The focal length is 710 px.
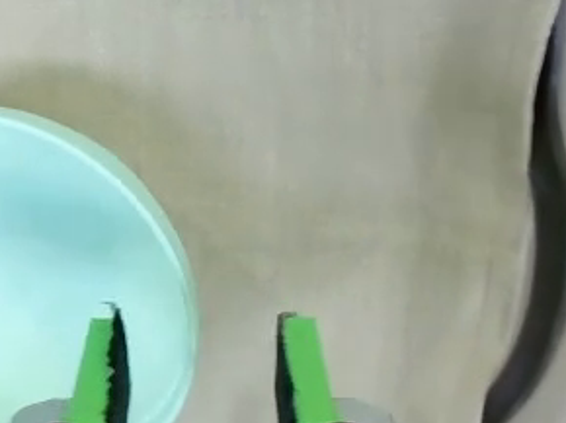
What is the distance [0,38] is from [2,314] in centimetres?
8.6

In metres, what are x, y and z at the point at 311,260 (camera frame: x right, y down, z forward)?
(0.009, 0.015, 0.224)

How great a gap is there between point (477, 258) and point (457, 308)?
19 mm

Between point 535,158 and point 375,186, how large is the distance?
50 millimetres

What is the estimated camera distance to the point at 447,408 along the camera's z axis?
0.770 feet

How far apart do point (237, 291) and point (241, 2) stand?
3.58 inches

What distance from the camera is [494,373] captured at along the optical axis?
219mm

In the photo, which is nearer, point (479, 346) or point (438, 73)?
point (438, 73)

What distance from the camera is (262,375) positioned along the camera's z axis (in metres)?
0.238

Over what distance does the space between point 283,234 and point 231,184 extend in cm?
2.3

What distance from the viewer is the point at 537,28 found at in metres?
0.180

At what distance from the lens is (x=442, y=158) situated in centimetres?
21.2

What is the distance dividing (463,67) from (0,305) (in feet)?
0.514

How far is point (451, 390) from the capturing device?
9.23 inches

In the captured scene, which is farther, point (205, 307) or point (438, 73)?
point (205, 307)

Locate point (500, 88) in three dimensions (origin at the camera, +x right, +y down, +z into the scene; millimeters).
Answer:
(63, -34, 196)

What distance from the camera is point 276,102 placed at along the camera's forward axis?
207mm

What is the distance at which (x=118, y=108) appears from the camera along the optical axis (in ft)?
0.679

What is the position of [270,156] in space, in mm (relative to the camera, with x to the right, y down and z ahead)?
(-4, -16, 213)

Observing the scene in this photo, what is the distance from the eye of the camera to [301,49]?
0.660 feet
